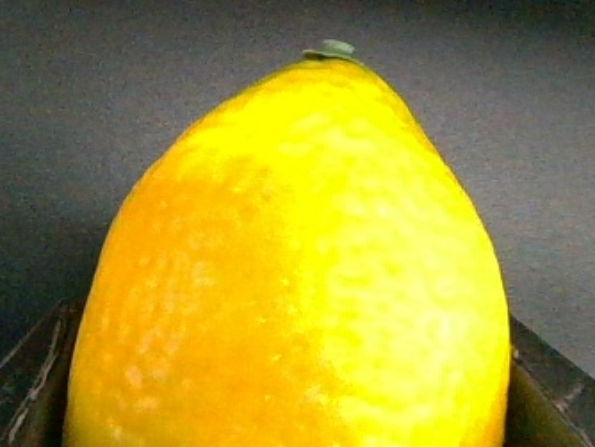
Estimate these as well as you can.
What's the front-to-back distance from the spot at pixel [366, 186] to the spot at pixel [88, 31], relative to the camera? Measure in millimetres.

41

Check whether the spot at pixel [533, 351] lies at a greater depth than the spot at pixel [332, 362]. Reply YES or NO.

YES

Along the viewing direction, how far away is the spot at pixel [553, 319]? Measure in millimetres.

123

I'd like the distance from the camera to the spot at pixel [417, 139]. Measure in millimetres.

82

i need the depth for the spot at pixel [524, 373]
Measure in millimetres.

85

